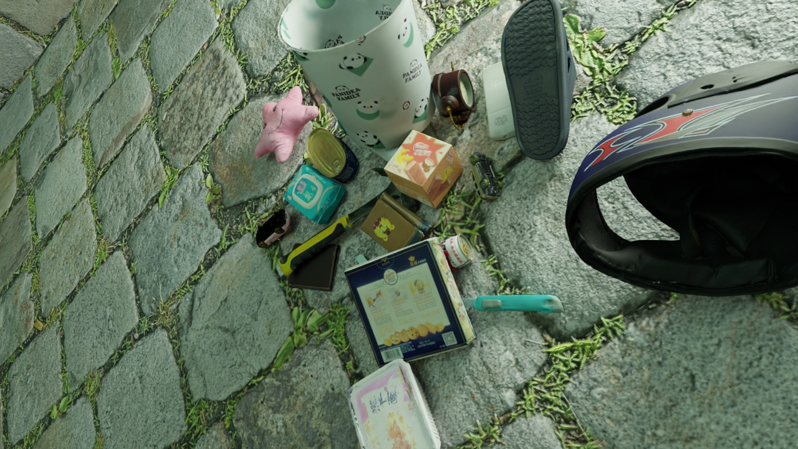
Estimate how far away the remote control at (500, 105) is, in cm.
101.8
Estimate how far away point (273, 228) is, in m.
1.256
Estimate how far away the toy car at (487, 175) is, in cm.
98.5
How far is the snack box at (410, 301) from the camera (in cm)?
96.1
